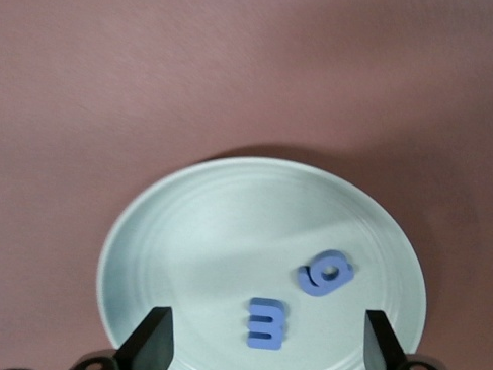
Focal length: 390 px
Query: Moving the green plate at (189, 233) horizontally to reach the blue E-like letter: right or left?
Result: Right.
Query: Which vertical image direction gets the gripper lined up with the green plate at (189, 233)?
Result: Up.
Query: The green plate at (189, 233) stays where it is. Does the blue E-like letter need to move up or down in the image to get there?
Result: Up.
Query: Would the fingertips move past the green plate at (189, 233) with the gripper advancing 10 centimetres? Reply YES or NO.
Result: YES.
